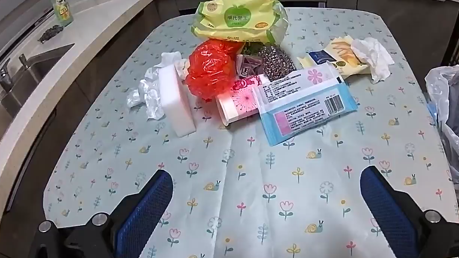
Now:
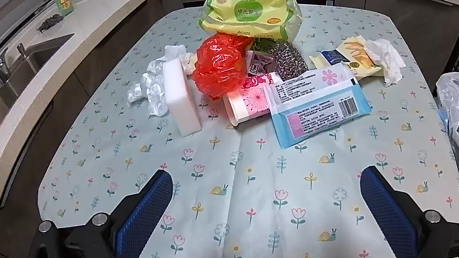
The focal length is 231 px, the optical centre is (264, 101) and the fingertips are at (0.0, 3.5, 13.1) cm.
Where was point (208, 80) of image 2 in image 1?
[199, 83]
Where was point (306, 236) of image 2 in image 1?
[293, 228]
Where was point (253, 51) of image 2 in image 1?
[243, 55]
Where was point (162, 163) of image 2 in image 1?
[160, 162]
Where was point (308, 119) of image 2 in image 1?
[294, 116]
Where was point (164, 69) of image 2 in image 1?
[160, 75]
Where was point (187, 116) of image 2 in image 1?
[182, 118]
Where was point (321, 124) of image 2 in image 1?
[308, 121]
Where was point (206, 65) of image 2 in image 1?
[197, 70]
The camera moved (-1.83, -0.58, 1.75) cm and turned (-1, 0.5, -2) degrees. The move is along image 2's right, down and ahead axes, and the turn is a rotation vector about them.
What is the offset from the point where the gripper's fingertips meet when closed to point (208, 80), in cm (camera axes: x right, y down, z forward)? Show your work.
Same point in image 1: (199, 83)
Lens distortion: too large to triangulate
Estimated depth ~ 28.4 cm
Right of the camera ~ -7.0 cm
Down from the camera ~ -2.7 cm
Offset = (right, down, depth) - fingertips = (-7.0, -2.7, 28.4) - (0.0, 3.5, 13.1) = (-7.0, -6.2, 15.3) cm
Would the fingertips close on that exact spot? no
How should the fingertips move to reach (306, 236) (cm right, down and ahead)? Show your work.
Same point in image 1: (293, 228)
Lens distortion: too large to triangulate
Estimated depth ~ 21.1 cm
Right of the camera ~ 4.4 cm
Down from the camera ~ 14.3 cm
Offset = (right, down, depth) - fingertips = (4.4, 14.3, 21.1) - (0.0, 3.5, 13.1) = (4.4, 10.8, 8.0) cm
Would the fingertips close on that exact spot? no
